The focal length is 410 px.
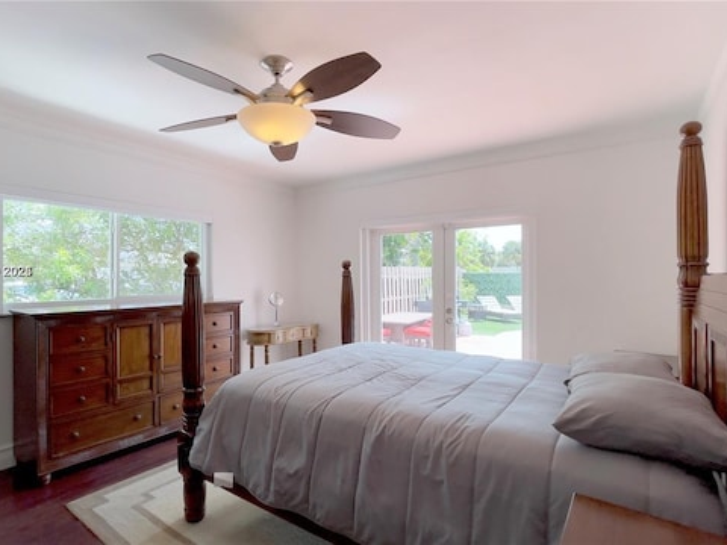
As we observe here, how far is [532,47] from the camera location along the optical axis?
6.99 ft

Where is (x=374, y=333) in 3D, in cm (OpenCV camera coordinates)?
(11, 71, 475)

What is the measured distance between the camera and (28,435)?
8.20 feet

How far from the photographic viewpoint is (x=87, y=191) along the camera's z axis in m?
3.08

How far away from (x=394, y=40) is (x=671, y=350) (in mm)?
3070

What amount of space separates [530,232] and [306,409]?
2.87 meters

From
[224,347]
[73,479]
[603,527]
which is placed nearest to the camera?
[603,527]

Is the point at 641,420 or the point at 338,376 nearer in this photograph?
the point at 641,420

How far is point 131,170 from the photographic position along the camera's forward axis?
11.1 ft

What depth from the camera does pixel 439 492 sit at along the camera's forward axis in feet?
4.64

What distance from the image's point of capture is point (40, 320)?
2.42 meters

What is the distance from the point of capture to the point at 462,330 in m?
4.23

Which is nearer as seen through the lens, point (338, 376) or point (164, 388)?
point (338, 376)

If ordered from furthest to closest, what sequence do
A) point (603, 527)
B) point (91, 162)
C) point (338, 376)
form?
point (91, 162), point (338, 376), point (603, 527)

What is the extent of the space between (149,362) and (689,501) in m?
3.18

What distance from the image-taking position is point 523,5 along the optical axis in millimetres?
1800

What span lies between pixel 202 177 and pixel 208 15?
2473 millimetres

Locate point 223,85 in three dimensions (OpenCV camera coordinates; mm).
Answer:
(-655, -867, 1832)

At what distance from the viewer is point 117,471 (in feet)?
8.81

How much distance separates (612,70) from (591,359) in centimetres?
160

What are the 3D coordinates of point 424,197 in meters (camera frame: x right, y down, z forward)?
(0.61, -0.77, 4.29)

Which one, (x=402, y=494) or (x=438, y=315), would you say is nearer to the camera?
(x=402, y=494)

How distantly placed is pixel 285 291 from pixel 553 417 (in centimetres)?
383
